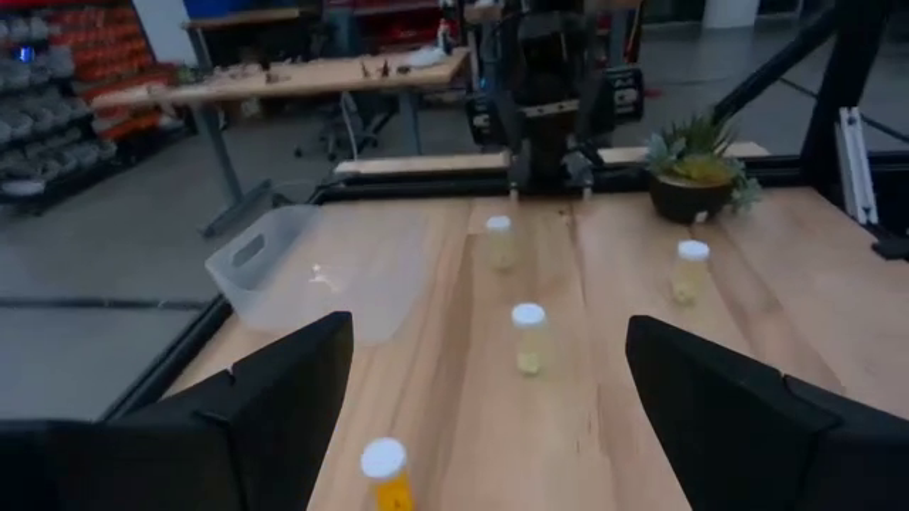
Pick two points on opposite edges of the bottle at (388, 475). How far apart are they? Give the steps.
Physical span ≈ 2.1 cm
Edge pixels: (368, 478), (405, 473)
Span in pixels = √((405 - 368)² + (478 - 473)²) = 37 px
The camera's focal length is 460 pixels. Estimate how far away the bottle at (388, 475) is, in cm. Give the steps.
Depth = focal length × physical span / span in pixels = 460 × 2.1 / 37 = 26.1 cm
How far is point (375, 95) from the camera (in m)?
3.277
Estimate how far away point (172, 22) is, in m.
4.078
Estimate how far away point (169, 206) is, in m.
3.092
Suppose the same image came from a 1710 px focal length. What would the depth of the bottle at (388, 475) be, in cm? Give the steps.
Depth = focal length × physical span / span in pixels = 1710 × 2.1 / 37 = 97.1 cm
